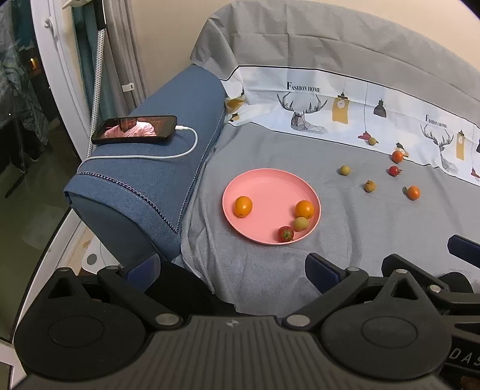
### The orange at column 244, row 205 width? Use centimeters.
That'd be about 3.6 cm.

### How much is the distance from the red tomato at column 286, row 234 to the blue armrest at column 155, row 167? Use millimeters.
Around 250 mm, point to point.

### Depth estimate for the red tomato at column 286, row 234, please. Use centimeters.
Roughly 38.7 cm.

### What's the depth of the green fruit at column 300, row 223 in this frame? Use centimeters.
The camera is 40.9 cm from the green fruit at column 300, row 223.

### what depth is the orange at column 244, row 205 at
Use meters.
0.430 m or so.

